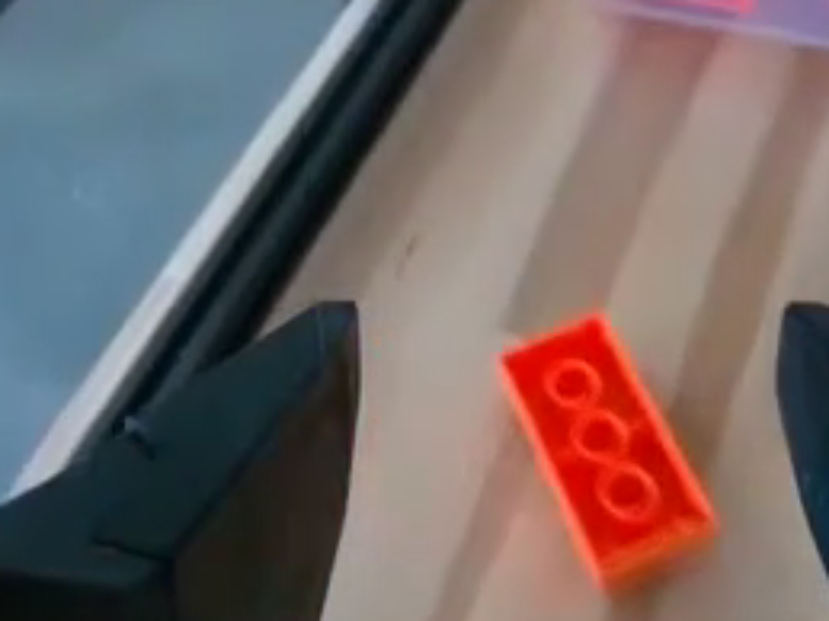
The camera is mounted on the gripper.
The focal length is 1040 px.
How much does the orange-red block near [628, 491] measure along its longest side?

6.6 cm.

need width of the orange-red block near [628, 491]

3.3 cm.

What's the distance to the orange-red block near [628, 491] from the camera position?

26.2 cm.

